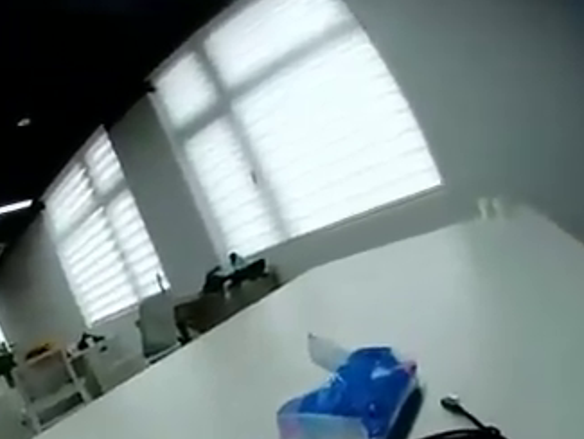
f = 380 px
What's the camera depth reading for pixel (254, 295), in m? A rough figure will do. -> approx. 2.3 meters
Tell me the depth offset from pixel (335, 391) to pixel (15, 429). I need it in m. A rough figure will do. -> approx. 1.7 meters
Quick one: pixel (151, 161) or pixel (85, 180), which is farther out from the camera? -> pixel (85, 180)
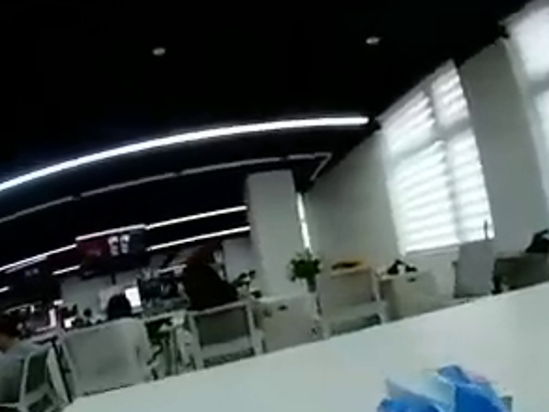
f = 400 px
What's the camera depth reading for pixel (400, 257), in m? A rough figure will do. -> approx. 4.7 meters
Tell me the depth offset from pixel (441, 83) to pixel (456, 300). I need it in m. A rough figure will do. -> approx. -1.0 meters
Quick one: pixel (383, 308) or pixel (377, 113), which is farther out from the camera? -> pixel (377, 113)
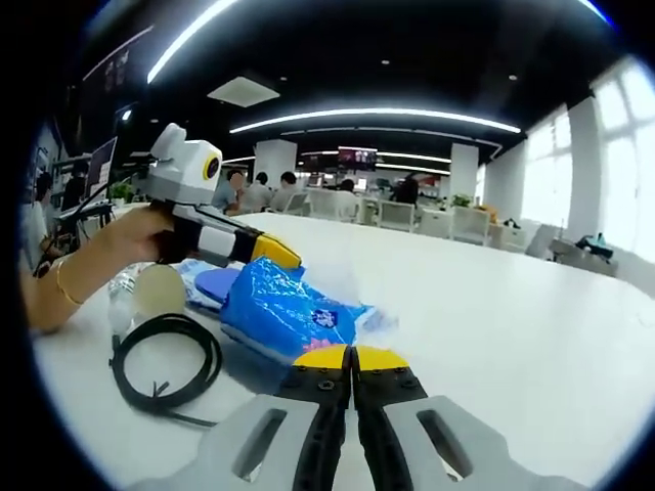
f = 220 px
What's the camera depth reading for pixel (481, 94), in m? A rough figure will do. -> approx. 2.2 meters
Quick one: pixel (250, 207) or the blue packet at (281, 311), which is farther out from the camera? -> pixel (250, 207)
